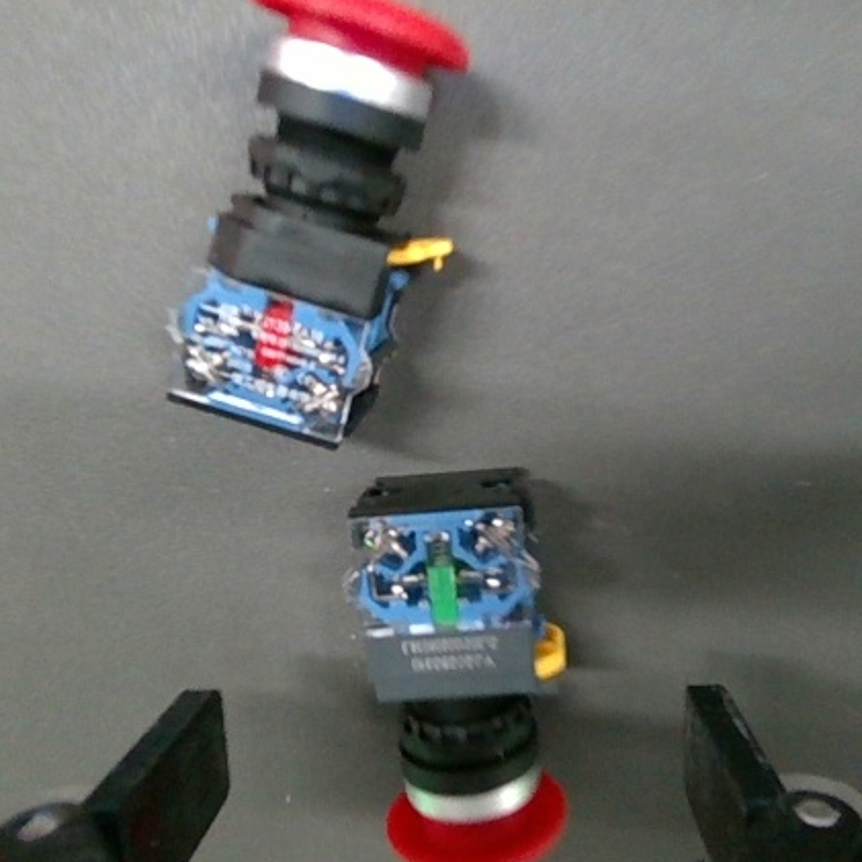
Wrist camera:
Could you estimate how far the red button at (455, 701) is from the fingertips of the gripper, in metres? 0.014 metres.
